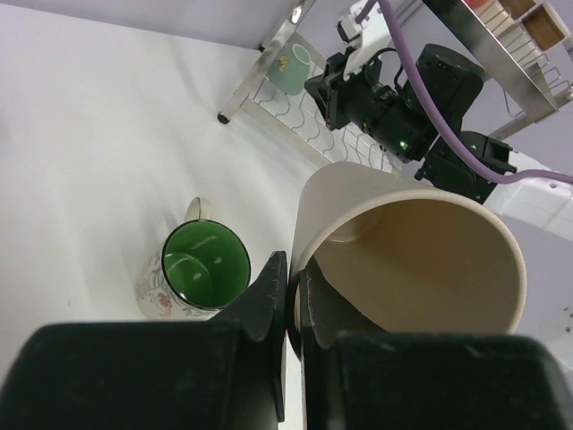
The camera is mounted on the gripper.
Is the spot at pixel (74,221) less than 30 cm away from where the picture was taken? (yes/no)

no

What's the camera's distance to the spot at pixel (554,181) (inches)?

Somewhere near 13.9 in.

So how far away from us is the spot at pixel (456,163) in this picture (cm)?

Around 36.7 cm.

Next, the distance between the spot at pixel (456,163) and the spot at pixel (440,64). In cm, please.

Roughly 10.0 cm.

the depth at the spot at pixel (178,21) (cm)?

That's 62.7 cm.

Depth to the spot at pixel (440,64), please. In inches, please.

I'd estimate 13.3 in.

